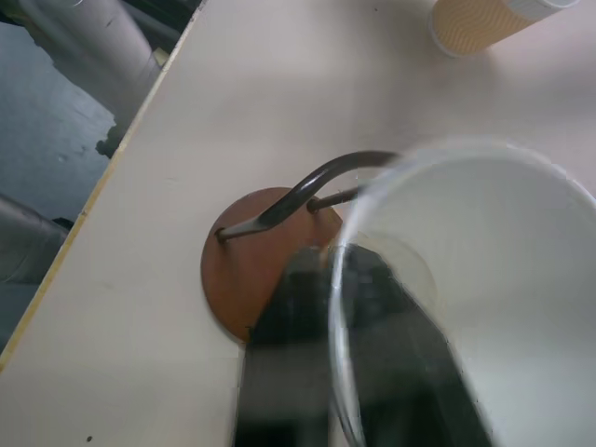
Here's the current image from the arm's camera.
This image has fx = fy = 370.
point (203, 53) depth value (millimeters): 242
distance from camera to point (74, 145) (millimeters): 891
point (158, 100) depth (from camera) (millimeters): 232
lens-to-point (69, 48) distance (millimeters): 363
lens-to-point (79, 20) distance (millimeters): 336
